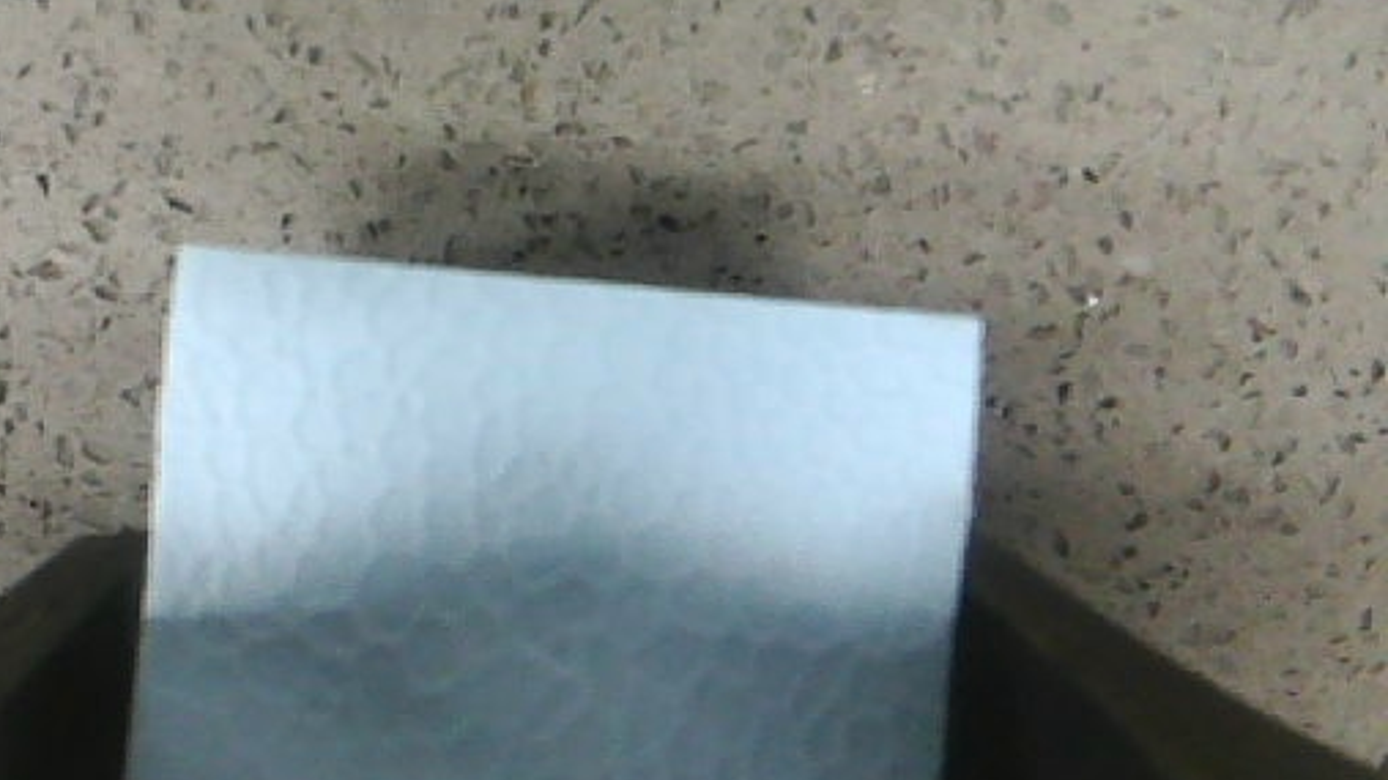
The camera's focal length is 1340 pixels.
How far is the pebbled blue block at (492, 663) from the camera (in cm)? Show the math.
Actual span ≈ 5.8 cm
Edge pixels: (146, 632), (942, 705)
Apparent span = √((942 - 146)² + (705 - 632)²) = 799 px
Depth = focal length × actual span / apparent span = 1340 × 5.8 / 799 = 9.7 cm
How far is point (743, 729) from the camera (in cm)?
9.7
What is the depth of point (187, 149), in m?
0.164
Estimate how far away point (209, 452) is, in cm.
9.9
